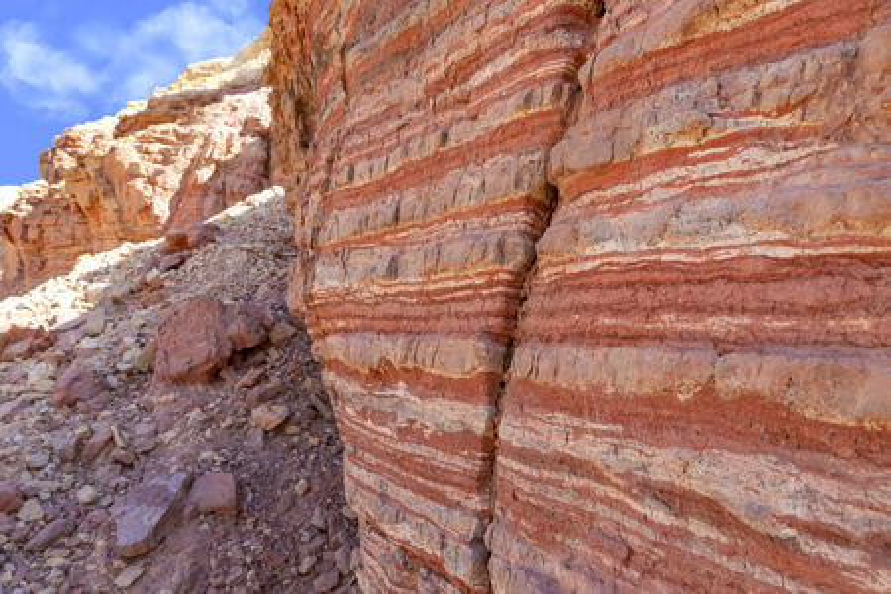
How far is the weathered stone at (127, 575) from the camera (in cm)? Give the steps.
Endpoints: (117, 586), (141, 565)
True size ≈ 31.3 cm
Apparent size = √((141 - 117)² + (586 - 565)²) = 32 px
Focal length ≈ 530 px
Depth = focal length · true size / apparent size = 530 · 31.3 / 32 = 518.4 cm
